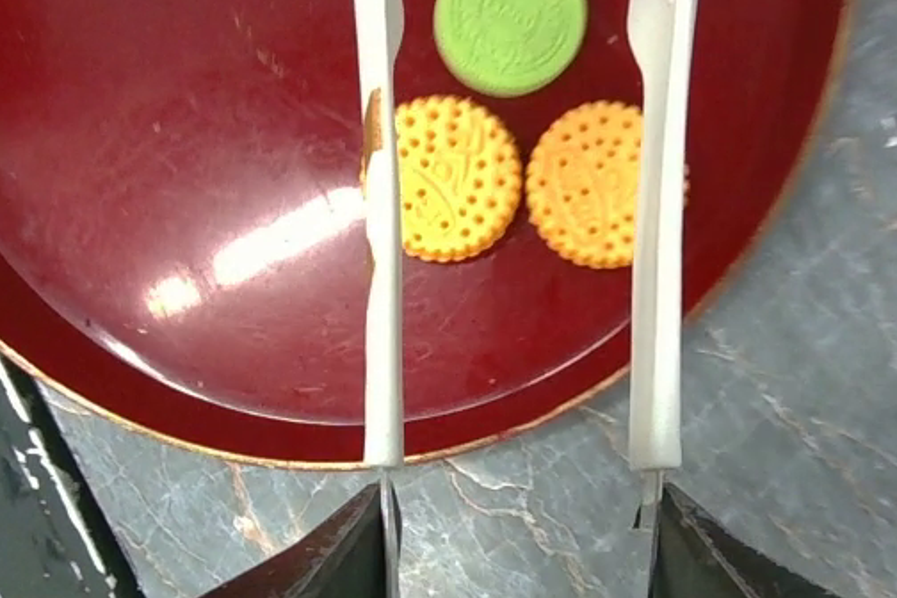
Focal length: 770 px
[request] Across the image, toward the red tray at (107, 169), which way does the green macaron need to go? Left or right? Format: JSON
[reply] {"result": "left"}
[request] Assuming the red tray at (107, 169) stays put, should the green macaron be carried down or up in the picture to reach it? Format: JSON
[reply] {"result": "down"}
